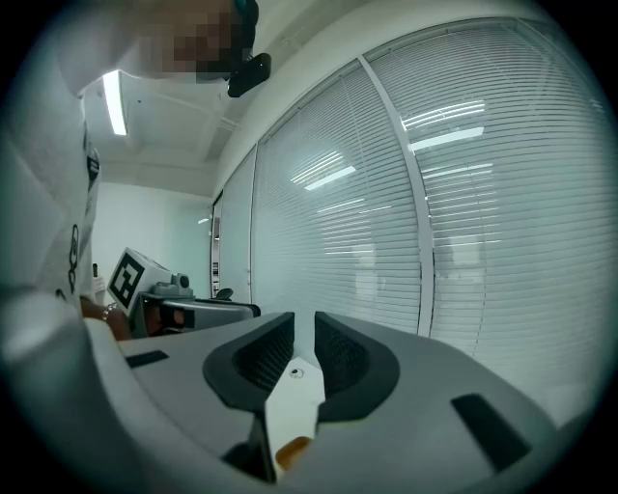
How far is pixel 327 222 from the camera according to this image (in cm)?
59.8

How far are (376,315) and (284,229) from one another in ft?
1.992

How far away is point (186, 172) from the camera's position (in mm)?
2200

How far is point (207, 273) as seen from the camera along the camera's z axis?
8.118ft

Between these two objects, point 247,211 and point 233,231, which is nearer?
point 247,211

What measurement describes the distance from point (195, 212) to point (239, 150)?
167.4cm

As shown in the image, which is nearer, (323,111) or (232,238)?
(323,111)

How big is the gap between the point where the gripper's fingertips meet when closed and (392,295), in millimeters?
412

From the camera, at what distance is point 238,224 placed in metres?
1.305

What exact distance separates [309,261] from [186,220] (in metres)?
2.870

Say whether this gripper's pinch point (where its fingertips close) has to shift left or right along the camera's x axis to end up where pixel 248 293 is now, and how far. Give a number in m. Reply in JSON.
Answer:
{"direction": "left", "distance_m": 0.474}

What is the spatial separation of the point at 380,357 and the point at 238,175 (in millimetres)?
1872

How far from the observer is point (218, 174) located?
2307 mm

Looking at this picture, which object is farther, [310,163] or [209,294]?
[209,294]

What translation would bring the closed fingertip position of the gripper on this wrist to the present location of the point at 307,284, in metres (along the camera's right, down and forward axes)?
(-0.003, 0.129, 0.548)

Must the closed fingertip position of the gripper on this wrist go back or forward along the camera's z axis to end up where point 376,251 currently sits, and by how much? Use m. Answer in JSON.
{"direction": "forward", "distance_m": 0.347}

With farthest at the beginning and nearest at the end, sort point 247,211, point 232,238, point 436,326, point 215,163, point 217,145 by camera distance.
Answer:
1. point 215,163
2. point 217,145
3. point 232,238
4. point 247,211
5. point 436,326

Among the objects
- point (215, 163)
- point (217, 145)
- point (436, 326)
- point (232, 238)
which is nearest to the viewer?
point (436, 326)

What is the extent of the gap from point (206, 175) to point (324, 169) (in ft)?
10.096

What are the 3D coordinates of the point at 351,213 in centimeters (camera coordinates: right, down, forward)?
(15.6, -11.4, 52.2)

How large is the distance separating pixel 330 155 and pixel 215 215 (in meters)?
2.756

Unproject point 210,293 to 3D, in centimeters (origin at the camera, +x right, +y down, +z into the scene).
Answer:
(-196.6, 97.3, 247.5)

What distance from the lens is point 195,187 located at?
2.343 metres

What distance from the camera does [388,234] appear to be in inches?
16.85

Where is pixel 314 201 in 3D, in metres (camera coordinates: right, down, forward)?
(0.021, -0.201, 0.658)

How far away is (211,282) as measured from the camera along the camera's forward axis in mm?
2487

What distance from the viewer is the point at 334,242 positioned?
1.867ft
